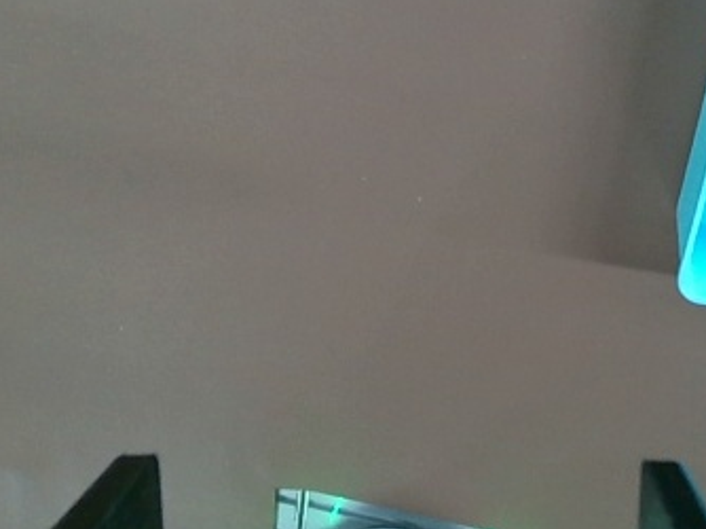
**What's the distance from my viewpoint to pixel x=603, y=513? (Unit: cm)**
Roughly 66.7 centimetres

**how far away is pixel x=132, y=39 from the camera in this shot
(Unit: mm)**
Roughly 586 millimetres

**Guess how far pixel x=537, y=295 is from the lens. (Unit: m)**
Roughly 0.596 metres

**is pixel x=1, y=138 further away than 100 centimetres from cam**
No

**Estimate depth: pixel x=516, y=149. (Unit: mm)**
Roughly 551 millimetres

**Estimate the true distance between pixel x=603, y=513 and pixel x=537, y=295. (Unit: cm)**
Roughly 20.5 centimetres

